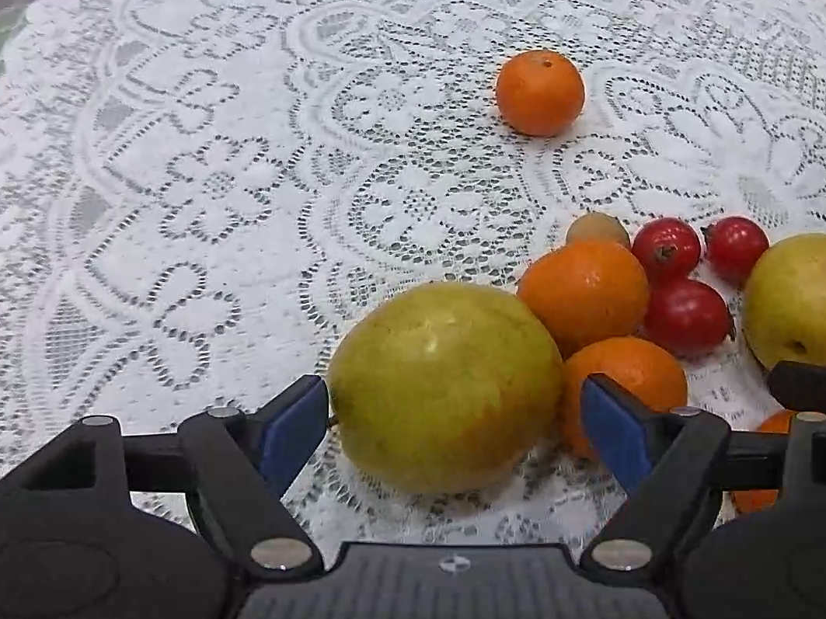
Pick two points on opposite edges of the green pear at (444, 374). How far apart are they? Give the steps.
True size: about 6.0 cm
Edges: (425, 285), (470, 489)
Size in the image = sqrt((470 - 425)^2 + (489 - 285)^2) = 209 px
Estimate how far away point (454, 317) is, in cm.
15.6
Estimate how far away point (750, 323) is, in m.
0.203
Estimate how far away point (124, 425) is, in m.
0.182
